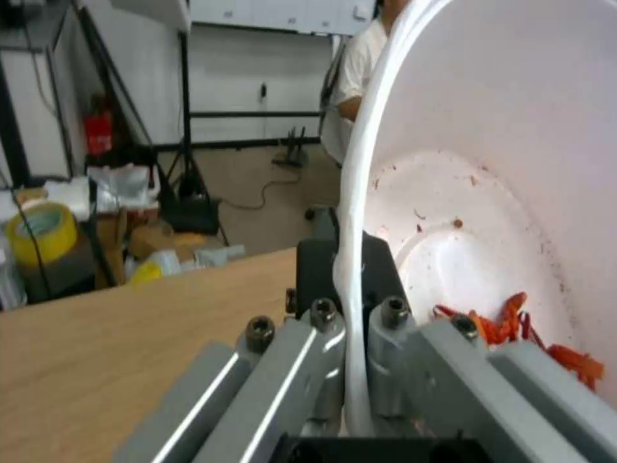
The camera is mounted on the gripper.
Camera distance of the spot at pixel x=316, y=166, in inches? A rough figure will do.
~121 inches
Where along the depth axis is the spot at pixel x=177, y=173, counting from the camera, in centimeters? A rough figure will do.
~235 centimeters
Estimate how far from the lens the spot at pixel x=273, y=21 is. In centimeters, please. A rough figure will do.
~245 centimeters
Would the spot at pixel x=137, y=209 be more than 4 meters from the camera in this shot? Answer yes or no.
no
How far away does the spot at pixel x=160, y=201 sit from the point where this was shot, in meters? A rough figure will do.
~1.99 meters
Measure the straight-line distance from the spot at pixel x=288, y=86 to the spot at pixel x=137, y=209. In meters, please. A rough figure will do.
~1.75 meters
